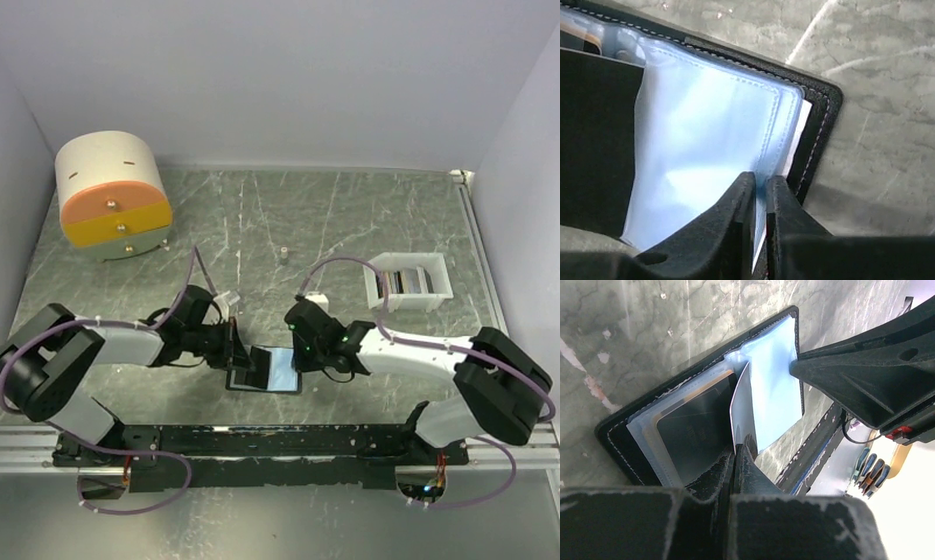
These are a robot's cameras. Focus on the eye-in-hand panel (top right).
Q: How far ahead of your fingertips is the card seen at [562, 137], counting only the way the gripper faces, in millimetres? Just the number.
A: 17
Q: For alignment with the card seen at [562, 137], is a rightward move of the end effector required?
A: Nope.
